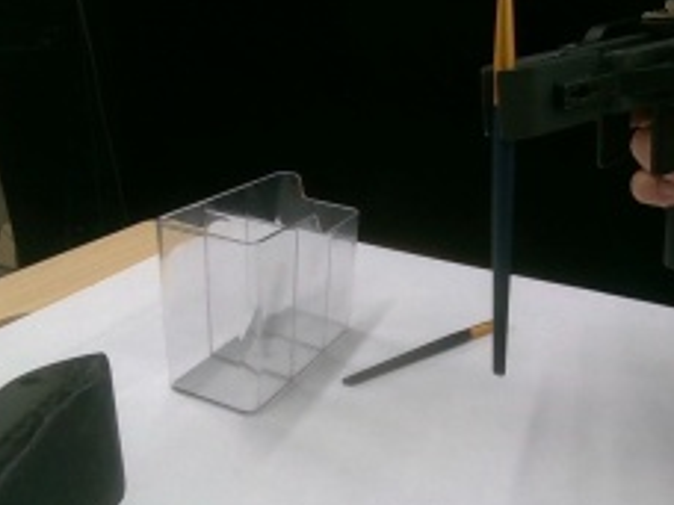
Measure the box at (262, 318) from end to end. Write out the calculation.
Real size ~ 13.7 cm
Endpoints: (254, 180), (268, 401)
Size in the image = sqrt((268 - 254)**2 + (401 - 180)**2) = 221 px
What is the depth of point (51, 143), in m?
1.268
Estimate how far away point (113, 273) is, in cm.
54.5
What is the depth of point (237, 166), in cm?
119.9
